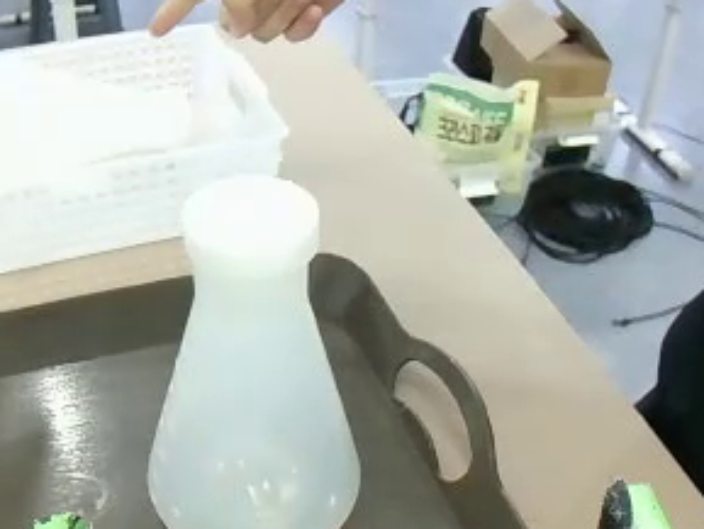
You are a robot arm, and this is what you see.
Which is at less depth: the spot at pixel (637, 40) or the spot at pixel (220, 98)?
spot at pixel (220, 98)
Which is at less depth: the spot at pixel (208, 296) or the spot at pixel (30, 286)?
spot at pixel (208, 296)
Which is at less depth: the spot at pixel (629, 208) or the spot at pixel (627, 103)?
spot at pixel (629, 208)
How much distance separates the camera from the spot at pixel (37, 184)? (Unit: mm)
532
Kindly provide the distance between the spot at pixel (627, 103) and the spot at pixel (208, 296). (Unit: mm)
2754
